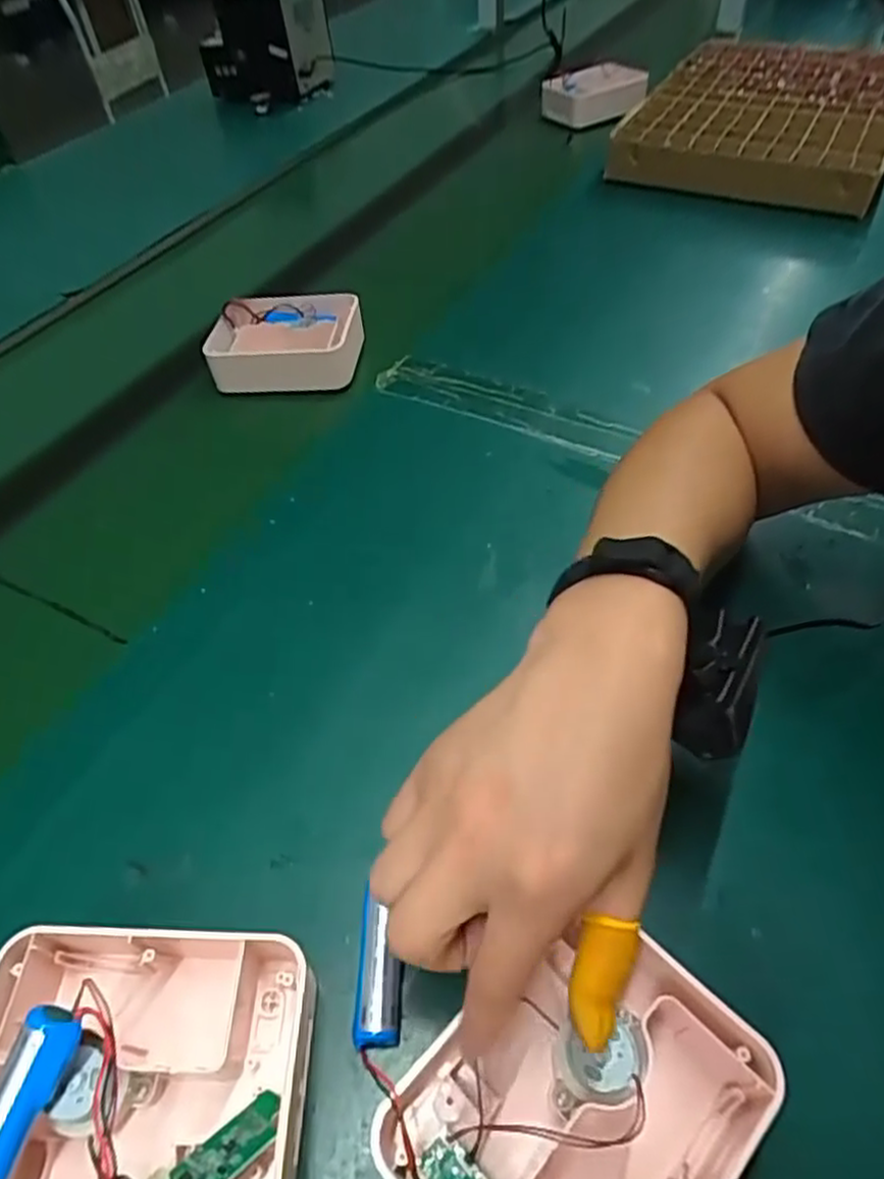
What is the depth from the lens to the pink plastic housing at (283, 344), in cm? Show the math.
Opposite edges: (202, 348), (364, 340)
Real size across the view ≈ 15.0 cm
Size in the image = √((364 - 202)² + (348 - 340)²) = 162 px
Focal length ≈ 700 px
Distance = focal length × real size / size in the image = 700 × 15.0 / 162 = 64.8 cm
